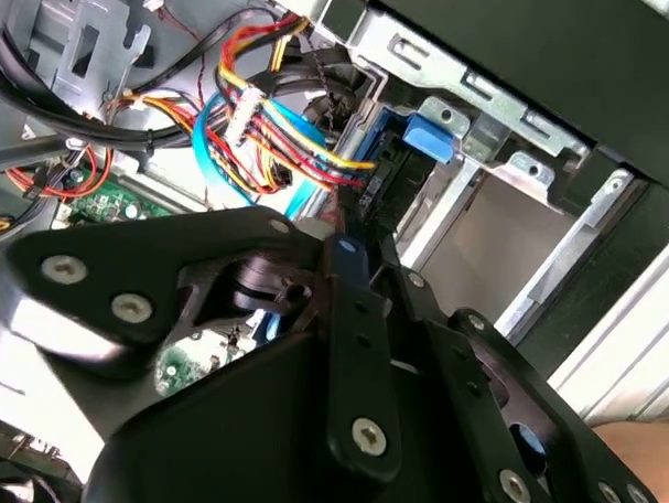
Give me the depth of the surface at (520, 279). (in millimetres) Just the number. 170
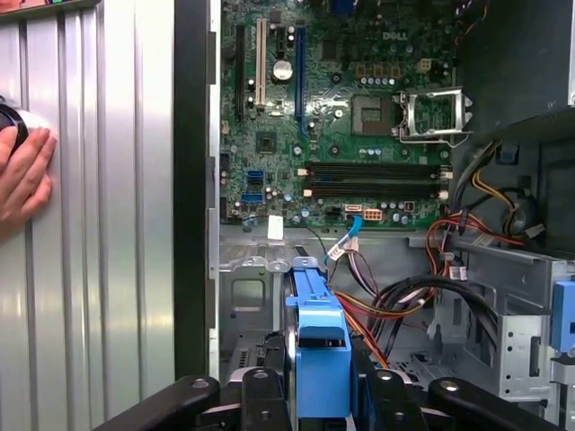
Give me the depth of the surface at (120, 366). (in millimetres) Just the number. 387
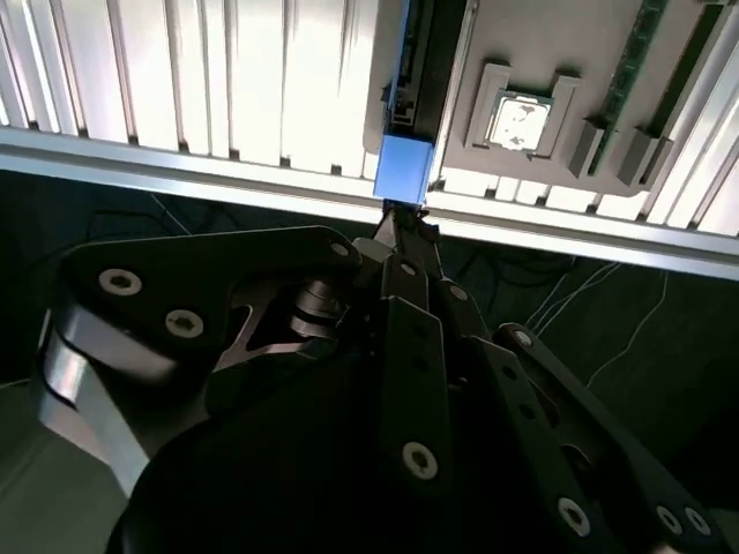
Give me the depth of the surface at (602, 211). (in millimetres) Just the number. 348
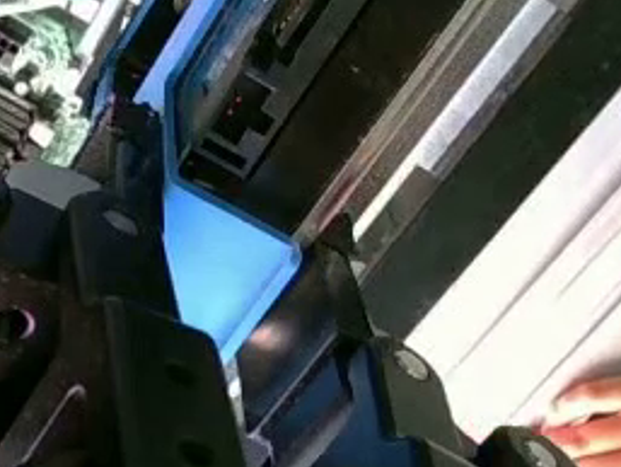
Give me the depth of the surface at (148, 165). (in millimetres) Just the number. 142
